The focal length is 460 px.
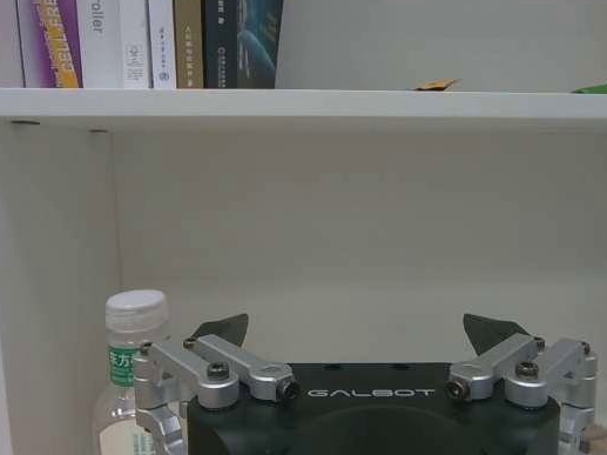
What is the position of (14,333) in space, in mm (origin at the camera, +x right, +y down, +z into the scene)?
(-206, 75, 343)

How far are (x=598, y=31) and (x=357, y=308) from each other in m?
0.458

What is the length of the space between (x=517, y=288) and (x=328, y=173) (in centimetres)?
29.2

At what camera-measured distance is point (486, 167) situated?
566 mm

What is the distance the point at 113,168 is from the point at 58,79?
194 millimetres

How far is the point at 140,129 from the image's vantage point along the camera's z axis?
19.12 inches

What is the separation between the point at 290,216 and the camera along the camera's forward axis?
565 mm

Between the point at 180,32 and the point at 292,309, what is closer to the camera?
the point at 180,32

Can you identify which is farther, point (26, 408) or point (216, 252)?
point (216, 252)

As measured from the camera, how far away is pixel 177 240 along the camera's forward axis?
1.844 ft

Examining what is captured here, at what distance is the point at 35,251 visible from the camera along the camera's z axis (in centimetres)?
37.2

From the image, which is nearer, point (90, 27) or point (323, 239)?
point (90, 27)

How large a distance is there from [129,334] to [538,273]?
1.656 feet

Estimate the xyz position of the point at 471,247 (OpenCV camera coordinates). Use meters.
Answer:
(0.215, 0.026, 0.580)

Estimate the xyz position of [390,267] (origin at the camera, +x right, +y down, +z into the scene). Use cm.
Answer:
(11.0, 5.0, 58.0)

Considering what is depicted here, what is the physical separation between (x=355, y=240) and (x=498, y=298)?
20.7 cm

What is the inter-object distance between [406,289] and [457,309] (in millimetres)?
74

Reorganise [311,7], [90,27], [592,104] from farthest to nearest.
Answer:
[311,7]
[90,27]
[592,104]

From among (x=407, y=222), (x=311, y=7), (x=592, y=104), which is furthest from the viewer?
(x=407, y=222)

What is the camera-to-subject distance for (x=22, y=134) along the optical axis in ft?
1.159

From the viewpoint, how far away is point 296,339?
58.8 cm

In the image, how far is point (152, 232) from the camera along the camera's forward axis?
559 millimetres

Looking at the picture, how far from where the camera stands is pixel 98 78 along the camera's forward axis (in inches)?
14.06
